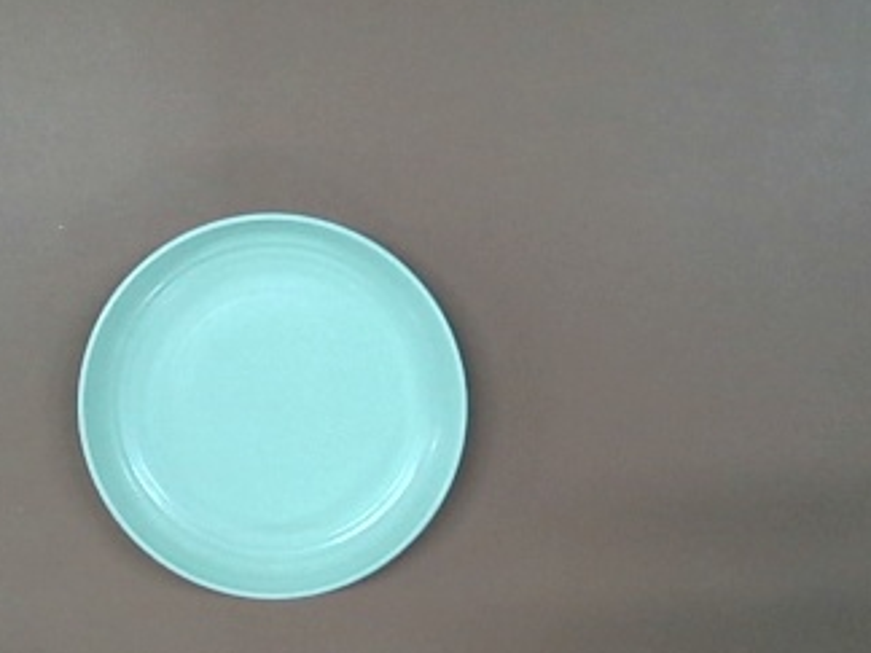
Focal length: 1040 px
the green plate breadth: 19.8 centimetres
